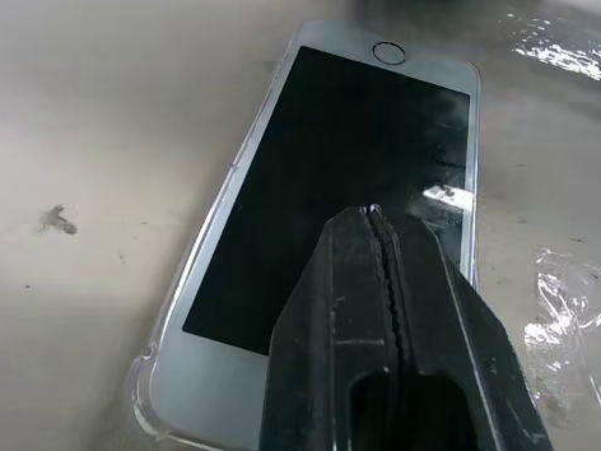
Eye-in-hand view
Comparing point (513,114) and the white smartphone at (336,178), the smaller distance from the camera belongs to the white smartphone at (336,178).
